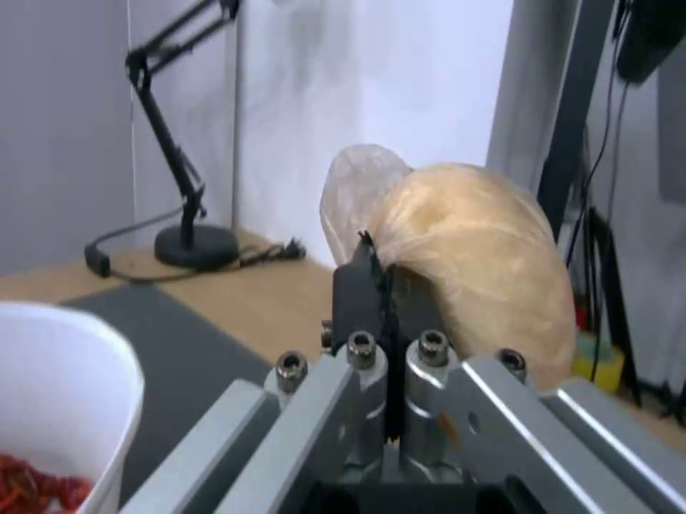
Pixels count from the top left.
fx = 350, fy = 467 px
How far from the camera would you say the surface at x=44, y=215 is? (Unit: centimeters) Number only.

79.4

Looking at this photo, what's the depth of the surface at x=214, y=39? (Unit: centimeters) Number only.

74.4

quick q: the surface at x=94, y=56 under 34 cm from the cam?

No

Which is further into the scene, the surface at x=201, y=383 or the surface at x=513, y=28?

surface at x=513, y=28

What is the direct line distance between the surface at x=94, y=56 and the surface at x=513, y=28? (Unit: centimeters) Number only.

91.1

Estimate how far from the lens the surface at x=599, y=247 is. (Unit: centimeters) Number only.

193.5

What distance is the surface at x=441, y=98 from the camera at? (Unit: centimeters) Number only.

52.9

